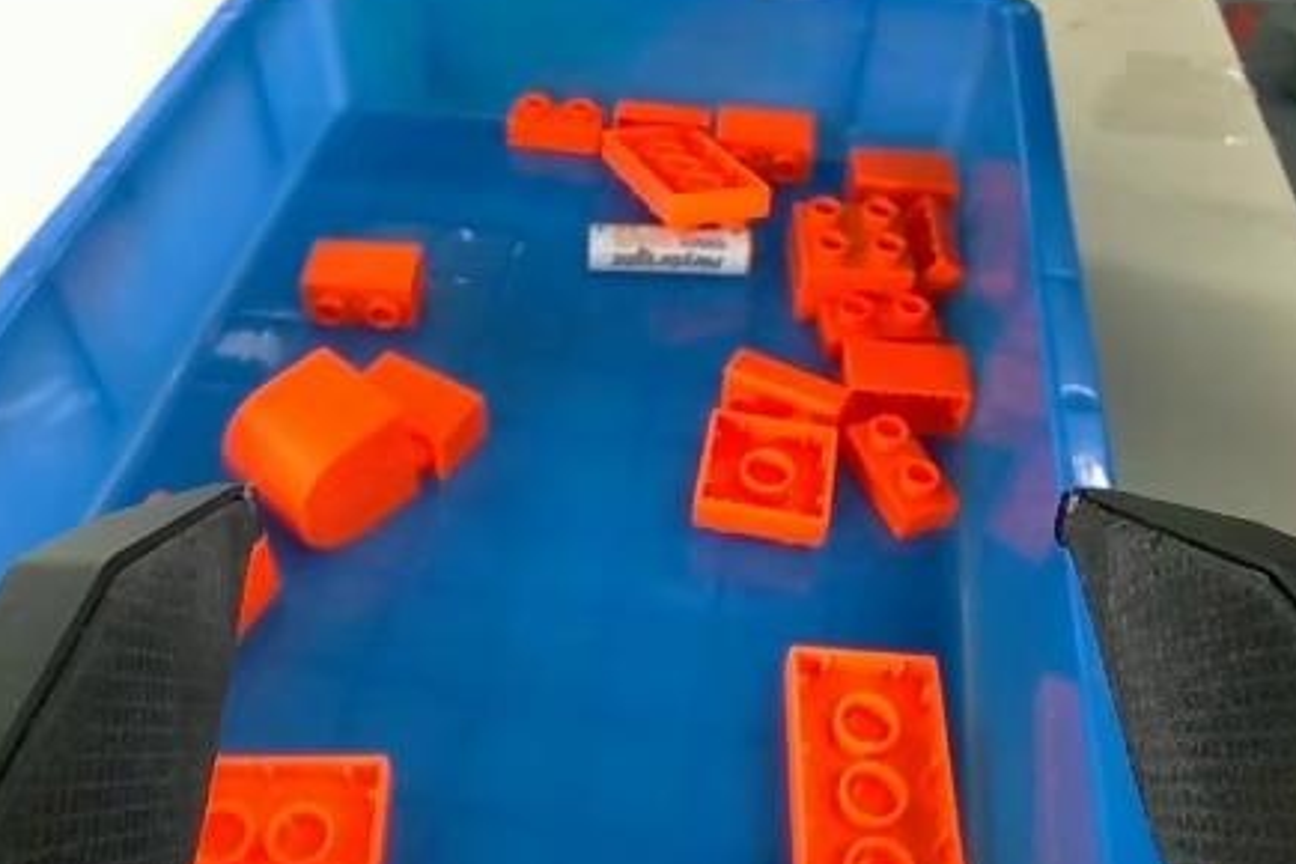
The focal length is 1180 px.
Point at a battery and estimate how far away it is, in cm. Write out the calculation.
Position in the image: (618, 245)
Opposite edges: (587, 246), (751, 252)
Size in the image = sqrt((751 - 587)^2 + (252 - 246)^2) = 164 px
Physical size: about 4.5 cm
Distance from the camera = focal length * physical size / size in the image = 1180 * 4.5 / 164 = 32.4 cm
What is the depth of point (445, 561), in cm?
26.2
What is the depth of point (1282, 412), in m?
0.301
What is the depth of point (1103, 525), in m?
0.096
